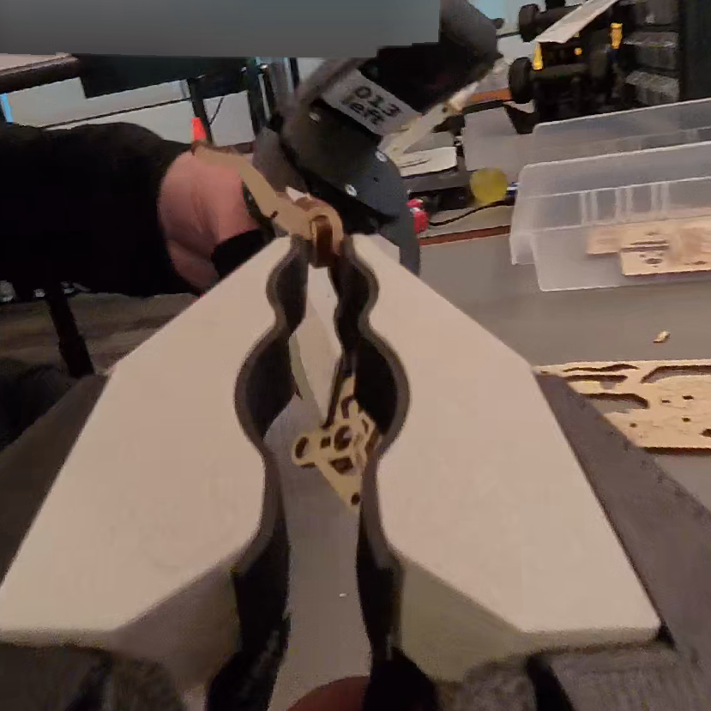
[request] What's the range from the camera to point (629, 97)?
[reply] About 91.3 cm.
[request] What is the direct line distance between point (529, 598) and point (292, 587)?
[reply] They're about 23.9 cm apart.
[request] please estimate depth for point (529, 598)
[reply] Roughly 6.9 cm.
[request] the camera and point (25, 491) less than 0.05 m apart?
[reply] Nope.
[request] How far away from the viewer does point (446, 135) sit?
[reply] I'd estimate 141.4 cm.
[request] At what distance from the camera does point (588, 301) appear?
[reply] The depth is 51.3 cm.
